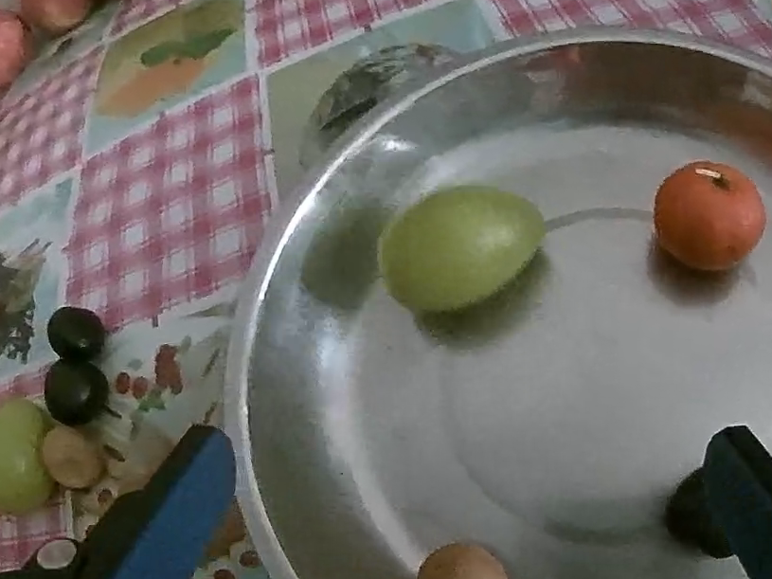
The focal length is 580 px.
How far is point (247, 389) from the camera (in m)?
0.166
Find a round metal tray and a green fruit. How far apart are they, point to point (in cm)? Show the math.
Round metal tray: pixel (539, 422), depth ≈ 17.7 cm
Green fruit: pixel (449, 251), depth ≈ 17.3 cm
Gap across the image ≈ 6.0 cm
Depth gap = 17.7 − 17.3 = 0.4 cm
Straight-line distance = √(gap across the image² + depth gap²) = √(6.0² + 0.4²) = 6.0 cm
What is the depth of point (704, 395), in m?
0.170
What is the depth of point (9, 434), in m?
0.175
